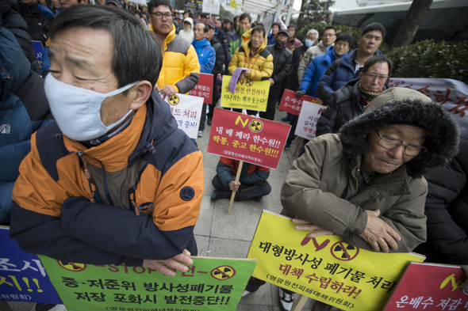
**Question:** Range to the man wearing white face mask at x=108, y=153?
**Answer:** The man wearing white face mask at x=108, y=153 lies at roughly 65.0 centimeters from the camera.

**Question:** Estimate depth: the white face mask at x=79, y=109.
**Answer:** The white face mask at x=79, y=109 is at a depth of 61.0 centimeters.

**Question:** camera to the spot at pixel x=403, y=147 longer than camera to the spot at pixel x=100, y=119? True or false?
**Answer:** True.

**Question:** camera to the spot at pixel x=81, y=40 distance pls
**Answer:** The spot at pixel x=81, y=40 is at a depth of 56.6 centimeters.

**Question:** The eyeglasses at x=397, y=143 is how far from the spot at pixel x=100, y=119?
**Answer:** A straight line from the spot at pixel x=100, y=119 to the eyeglasses at x=397, y=143 would be 82.6 centimeters long.

